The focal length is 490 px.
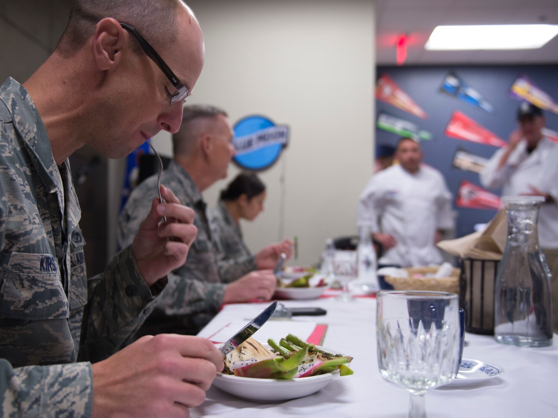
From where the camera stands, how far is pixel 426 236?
4598 mm

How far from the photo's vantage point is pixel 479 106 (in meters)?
6.37

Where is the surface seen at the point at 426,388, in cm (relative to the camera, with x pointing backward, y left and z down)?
(-57, -17, 21)

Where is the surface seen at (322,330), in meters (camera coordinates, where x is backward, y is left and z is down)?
(-1.18, -0.10, 0.29)

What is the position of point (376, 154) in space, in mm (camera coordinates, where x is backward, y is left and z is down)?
(-6456, -1238, -704)

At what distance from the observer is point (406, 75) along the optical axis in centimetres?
644

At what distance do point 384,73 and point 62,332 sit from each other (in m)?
6.22

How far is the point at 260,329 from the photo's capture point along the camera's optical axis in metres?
1.12

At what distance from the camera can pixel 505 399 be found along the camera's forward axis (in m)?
0.74

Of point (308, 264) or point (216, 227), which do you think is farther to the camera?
point (308, 264)

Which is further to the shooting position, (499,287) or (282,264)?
(282,264)

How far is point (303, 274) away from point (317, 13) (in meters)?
2.56

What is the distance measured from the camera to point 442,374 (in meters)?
0.57

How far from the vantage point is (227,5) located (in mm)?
4290

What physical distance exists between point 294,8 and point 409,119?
106 inches

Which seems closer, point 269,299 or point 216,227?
point 269,299

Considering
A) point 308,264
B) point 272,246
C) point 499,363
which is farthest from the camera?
point 308,264

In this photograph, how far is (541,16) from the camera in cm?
504

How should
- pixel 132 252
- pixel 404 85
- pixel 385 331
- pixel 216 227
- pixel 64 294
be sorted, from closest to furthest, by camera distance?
1. pixel 385 331
2. pixel 64 294
3. pixel 132 252
4. pixel 216 227
5. pixel 404 85

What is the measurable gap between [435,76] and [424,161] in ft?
3.50

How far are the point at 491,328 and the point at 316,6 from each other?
146 inches

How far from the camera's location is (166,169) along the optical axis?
244cm

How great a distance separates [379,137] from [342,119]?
2374 millimetres
